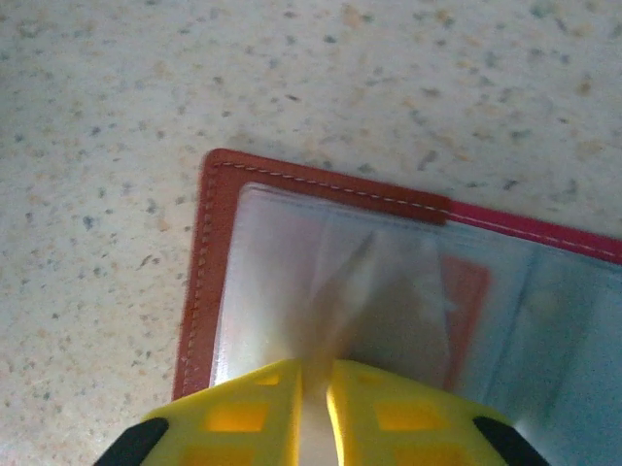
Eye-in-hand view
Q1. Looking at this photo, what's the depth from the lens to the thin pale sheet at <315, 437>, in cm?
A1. Approx. 9.6 cm.

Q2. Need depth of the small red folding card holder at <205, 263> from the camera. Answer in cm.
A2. Approx. 10.2 cm.

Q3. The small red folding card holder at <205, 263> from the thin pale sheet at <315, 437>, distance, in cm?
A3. Approx. 5.3 cm.

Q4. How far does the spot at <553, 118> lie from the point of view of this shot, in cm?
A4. Approx. 7.2 cm.

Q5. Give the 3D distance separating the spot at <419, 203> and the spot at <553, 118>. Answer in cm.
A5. Approx. 3.0 cm.

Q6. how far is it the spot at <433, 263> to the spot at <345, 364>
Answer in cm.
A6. Approx. 3.0 cm.

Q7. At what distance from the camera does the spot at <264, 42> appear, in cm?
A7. Approx. 9.0 cm.

